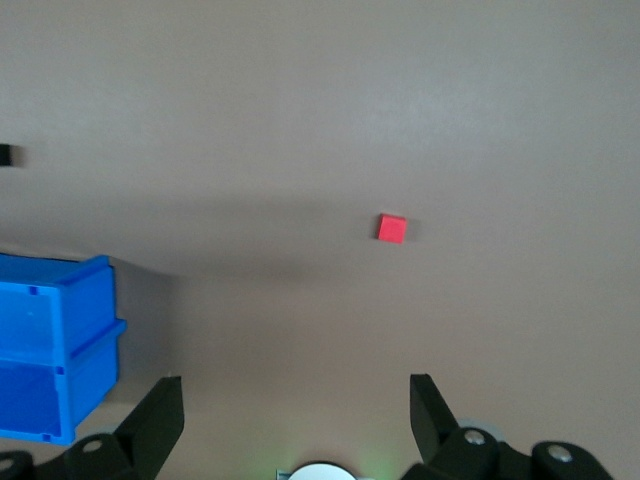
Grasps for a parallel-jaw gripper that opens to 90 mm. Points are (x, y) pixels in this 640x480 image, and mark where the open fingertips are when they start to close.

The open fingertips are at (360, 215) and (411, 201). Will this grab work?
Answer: No

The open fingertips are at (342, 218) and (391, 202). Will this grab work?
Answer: No

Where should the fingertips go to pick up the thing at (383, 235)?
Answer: [[372, 223], [410, 230]]

